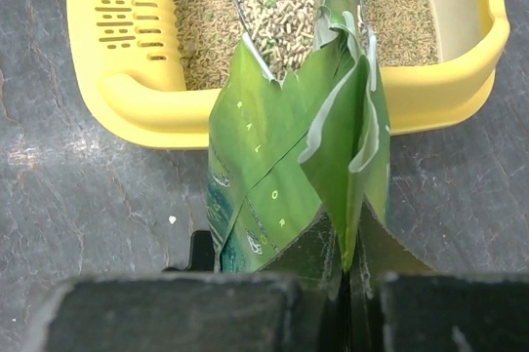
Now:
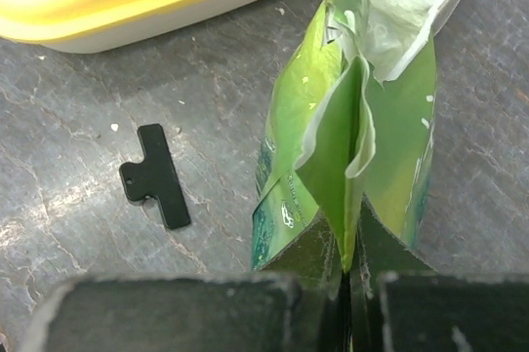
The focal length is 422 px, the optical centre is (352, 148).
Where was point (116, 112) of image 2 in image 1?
[179, 205]
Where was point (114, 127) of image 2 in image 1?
[172, 219]
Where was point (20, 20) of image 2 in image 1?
[128, 121]
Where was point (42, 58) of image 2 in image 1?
hidden
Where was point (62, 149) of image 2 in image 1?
[116, 226]
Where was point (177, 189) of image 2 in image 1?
hidden
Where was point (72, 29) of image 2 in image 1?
[171, 143]
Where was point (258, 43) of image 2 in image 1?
hidden
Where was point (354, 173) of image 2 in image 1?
moved
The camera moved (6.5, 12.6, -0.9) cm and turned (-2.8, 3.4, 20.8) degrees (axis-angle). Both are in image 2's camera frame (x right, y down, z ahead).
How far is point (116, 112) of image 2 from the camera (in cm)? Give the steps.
In image 1: (179, 205)
Lens distortion: small
With the camera's turn undone = (179, 205) rotated by (2.8, -3.4, -20.8) degrees = (180, 249)
Shift in y = 249 - 112 = 137 px
Pixels from centre = 249 - 148 = 101 px
Depth = (focal length · move down - pixels from centre · move ahead) / shift = (422 · 12.6 - 101 · (-0.9)) / 137 = (5317.2 - (-90.9)) / 137 = 5408.1 / 137 = 39.5 cm
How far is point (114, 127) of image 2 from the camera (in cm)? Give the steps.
In image 1: (172, 219)
Lens distortion: small
With the camera's turn undone = (172, 219) rotated by (2.8, -3.4, -20.8) degrees = (179, 264)
Shift in y = 264 - 127 = 137 px
Pixels from centre = 264 - 148 = 116 px
Depth = (focal length · move down - pixels from centre · move ahead) / shift = (422 · 12.6 - 116 · (-0.9)) / 137 = (5317.2 - (-104.4)) / 137 = 5421.6 / 137 = 39.6 cm
